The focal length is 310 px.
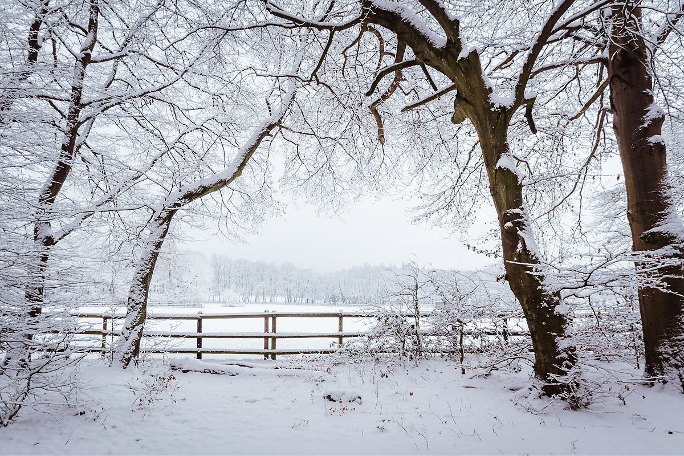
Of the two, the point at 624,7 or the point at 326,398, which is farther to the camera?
the point at 326,398

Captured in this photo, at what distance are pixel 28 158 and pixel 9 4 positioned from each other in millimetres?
2089

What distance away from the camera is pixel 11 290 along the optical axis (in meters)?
2.90

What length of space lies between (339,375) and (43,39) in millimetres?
7258

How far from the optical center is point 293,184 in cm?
931

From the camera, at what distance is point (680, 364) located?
3482 millimetres

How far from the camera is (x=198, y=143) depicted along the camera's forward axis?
820cm

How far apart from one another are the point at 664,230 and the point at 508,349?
7.80 ft

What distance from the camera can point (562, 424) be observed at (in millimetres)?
3107

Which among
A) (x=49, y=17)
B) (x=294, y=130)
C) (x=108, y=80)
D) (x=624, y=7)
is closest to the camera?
(x=624, y=7)

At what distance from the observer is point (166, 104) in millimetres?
7664

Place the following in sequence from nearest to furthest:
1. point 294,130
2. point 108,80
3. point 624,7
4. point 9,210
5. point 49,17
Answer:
point 9,210 < point 624,7 < point 49,17 < point 108,80 < point 294,130

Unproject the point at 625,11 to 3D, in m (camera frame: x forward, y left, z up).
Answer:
(3.58, -3.29, 2.51)

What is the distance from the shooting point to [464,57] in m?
3.85

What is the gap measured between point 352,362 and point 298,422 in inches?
123

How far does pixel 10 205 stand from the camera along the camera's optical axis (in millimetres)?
2785

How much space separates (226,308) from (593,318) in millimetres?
48239

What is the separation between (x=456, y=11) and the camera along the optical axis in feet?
14.8

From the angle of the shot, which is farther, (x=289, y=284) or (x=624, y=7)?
(x=289, y=284)

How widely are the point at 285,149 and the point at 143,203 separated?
14.6 ft

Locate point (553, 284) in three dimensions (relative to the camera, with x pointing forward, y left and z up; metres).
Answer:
(3.47, -2.38, -0.63)

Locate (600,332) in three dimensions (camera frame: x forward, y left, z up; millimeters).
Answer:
(4664, -3919, -1586)

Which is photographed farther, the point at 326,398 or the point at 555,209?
the point at 555,209
